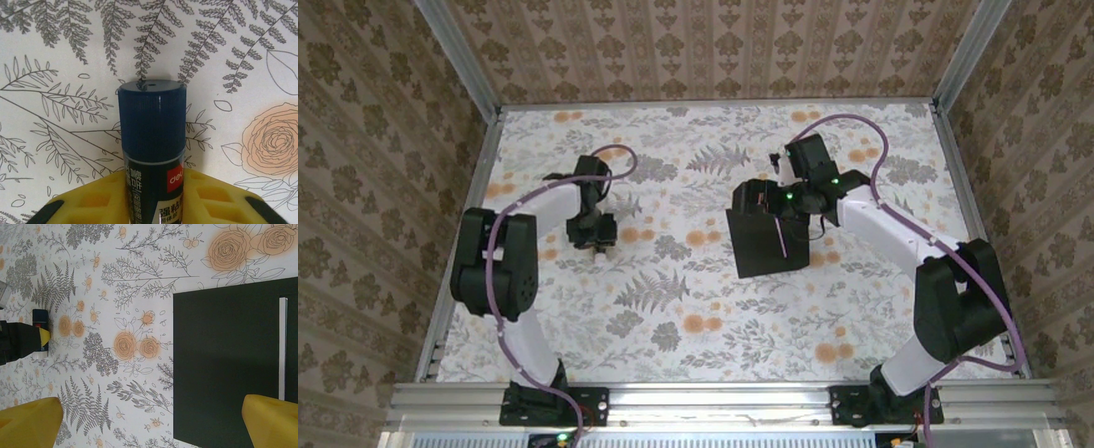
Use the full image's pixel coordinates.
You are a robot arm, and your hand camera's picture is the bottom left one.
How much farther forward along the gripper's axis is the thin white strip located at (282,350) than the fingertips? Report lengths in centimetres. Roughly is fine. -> 7 centimetres
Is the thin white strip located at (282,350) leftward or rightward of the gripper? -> Right
